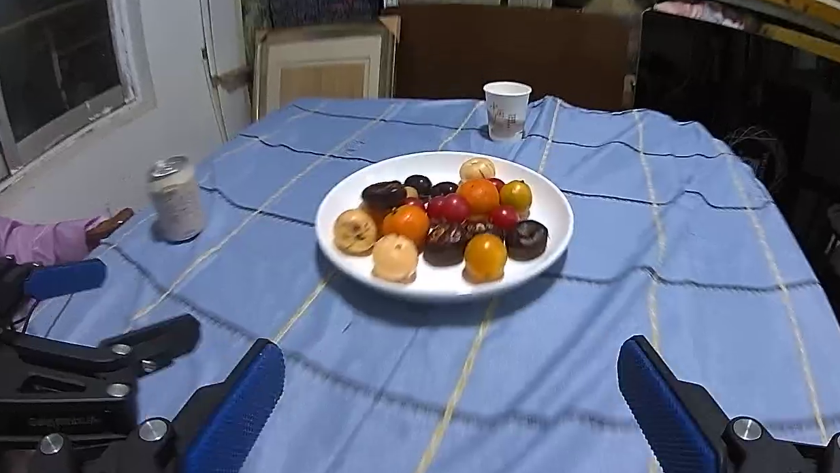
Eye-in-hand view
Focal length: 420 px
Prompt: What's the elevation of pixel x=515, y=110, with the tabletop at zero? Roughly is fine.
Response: about 2 inches

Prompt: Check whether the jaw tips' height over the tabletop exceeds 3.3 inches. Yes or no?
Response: yes

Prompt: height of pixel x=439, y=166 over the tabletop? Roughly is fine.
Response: about 1 inch

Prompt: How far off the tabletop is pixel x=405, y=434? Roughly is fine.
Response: about 0 inches

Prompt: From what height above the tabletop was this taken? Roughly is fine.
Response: about 10 inches

